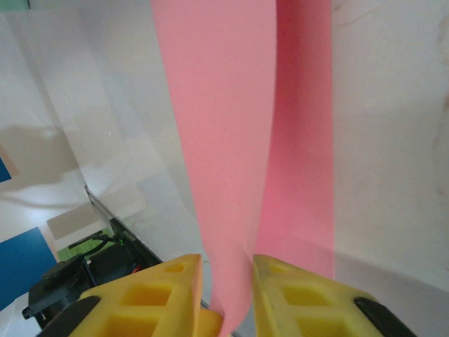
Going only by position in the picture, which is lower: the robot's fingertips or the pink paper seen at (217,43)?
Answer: the robot's fingertips
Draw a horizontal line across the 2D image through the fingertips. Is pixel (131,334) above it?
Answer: no
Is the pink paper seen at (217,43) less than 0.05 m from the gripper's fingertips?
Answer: no
